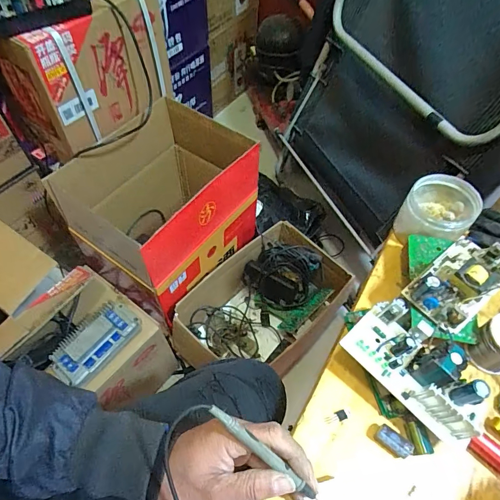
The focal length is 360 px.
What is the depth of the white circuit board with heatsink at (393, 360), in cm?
35.7
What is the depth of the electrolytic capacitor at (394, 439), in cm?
35.6
